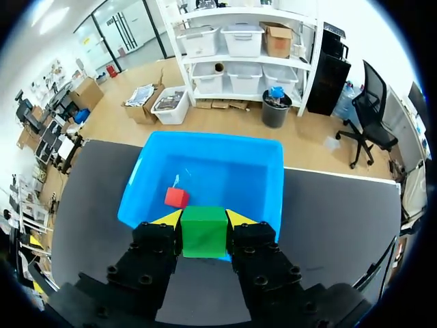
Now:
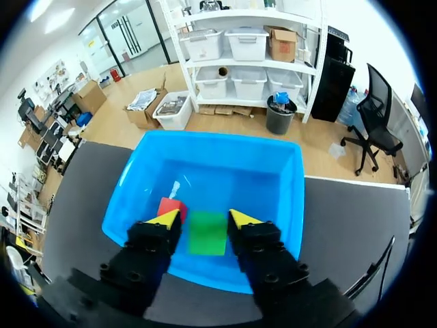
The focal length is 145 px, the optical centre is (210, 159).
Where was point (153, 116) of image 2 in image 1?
[152, 111]
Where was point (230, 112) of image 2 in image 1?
[226, 106]
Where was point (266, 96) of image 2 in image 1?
[262, 90]
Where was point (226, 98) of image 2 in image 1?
[222, 92]
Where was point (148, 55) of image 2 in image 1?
[144, 49]
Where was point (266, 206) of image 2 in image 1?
[256, 194]
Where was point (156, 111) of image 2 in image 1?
[154, 106]
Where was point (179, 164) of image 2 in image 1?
[181, 159]
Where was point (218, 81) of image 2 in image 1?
[214, 77]
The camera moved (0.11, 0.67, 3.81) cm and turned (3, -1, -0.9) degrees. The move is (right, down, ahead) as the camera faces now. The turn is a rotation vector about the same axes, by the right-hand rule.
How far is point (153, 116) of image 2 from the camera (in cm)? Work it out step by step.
Same point in image 1: (152, 111)
Lens distortion: too large to triangulate
Depth by eye ≈ 125.5 cm
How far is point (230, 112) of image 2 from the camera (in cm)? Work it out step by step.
Same point in image 1: (226, 106)
Lens distortion: small
With the camera's turn undone = (226, 106) rotated by (-3, 1, 0.9) degrees = (229, 115)
Disparity in y = 115 - 112 = 3 px, too small to triangulate
Depth by eye ≈ 130.7 cm
